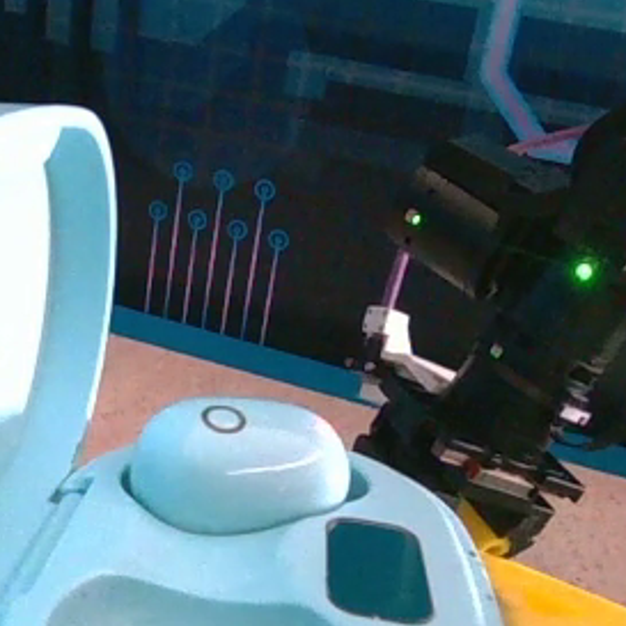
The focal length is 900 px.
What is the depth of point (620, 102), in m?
0.621
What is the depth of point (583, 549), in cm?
54.6
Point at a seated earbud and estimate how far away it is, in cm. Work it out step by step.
Position in the image: (221, 464)
Edges: (131, 466), (349, 466)
Size in pixels = 349 − 131 = 218 px
Actual size ≈ 2.3 cm
Depth = focal length × actual size ÷ size in pixels = 900 × 2.3 ÷ 218 = 9.5 cm
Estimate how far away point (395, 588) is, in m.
0.082
